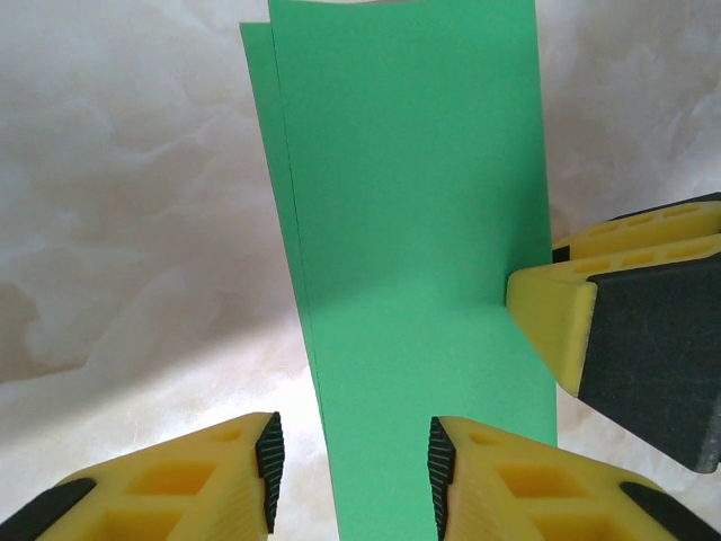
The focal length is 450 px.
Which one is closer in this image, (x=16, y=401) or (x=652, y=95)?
(x=16, y=401)

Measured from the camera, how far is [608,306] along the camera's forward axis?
0.113 meters

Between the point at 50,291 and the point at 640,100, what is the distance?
22.2 centimetres

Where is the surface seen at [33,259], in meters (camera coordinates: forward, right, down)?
(0.100, -0.073, -0.003)

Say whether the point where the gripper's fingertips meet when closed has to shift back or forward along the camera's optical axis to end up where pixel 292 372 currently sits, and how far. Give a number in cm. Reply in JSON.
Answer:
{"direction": "forward", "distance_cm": 3.8}

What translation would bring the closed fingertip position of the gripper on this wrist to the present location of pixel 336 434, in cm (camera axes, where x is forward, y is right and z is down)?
(4.7, -0.6, 1.7)

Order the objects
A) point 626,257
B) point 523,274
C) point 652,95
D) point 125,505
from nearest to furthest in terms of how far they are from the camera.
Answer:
point 125,505
point 626,257
point 523,274
point 652,95

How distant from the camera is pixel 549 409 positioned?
7.23 inches

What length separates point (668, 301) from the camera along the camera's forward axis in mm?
104

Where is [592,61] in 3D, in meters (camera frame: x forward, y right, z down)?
(0.169, 0.092, -0.082)

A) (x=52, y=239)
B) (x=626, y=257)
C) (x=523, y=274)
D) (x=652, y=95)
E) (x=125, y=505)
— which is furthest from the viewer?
(x=652, y=95)

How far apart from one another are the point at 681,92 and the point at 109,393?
9.87 inches

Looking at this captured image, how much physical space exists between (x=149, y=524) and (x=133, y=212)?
2.88 inches

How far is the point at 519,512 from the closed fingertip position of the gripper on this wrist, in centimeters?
4.2

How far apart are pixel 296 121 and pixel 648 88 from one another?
0.159 meters

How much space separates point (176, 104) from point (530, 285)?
0.375ft

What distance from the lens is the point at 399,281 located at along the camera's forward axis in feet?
0.472

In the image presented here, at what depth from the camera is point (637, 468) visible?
22.2cm

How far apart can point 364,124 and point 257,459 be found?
9.6 cm

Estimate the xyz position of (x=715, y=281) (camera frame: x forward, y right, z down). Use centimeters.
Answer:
(9.8, 8.1, 0.2)

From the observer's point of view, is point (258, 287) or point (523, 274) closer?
point (258, 287)

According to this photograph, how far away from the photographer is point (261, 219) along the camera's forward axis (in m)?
0.122

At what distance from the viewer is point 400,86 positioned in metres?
0.134

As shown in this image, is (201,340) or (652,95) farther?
(652,95)

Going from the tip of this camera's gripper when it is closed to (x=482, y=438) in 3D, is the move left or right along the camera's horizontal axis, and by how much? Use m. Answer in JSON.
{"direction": "right", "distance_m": 0.022}

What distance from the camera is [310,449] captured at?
13.8cm

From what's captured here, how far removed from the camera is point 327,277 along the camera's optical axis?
13.2 centimetres
